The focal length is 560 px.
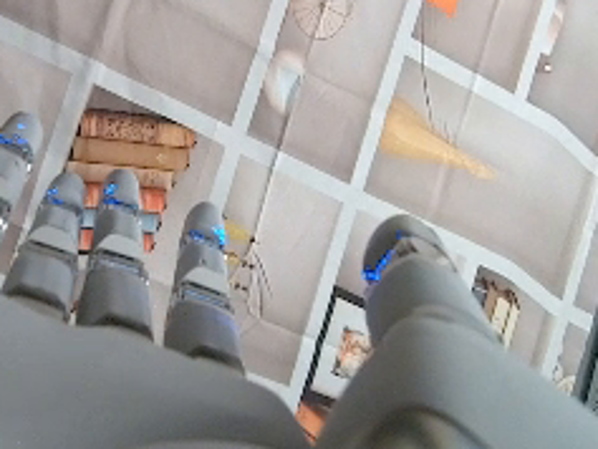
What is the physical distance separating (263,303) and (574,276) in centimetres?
39.5

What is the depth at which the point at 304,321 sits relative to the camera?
1.941 ft

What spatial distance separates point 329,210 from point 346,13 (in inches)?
7.30

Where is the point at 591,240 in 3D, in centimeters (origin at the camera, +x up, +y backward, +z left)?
(-1.5, -77.2, -32.6)

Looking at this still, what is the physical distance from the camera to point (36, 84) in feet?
1.46

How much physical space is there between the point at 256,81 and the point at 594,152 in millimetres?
433

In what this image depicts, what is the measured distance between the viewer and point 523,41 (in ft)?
2.30

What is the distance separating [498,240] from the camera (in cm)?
70.5

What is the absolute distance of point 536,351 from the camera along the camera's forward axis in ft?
2.44

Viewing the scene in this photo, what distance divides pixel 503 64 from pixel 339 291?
30.0 cm

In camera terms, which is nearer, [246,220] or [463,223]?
[246,220]

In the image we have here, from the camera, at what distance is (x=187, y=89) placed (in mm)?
515

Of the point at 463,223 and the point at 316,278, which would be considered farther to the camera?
the point at 463,223

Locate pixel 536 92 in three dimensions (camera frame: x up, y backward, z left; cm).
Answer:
(14.0, -71.6, -25.2)

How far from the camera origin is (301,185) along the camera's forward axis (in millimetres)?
580

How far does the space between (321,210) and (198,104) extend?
0.534 ft

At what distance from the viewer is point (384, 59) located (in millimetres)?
617

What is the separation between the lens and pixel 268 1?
0.55 m

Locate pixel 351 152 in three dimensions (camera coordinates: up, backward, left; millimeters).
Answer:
(69, -605, -47)

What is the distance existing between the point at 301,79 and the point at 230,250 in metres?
0.17
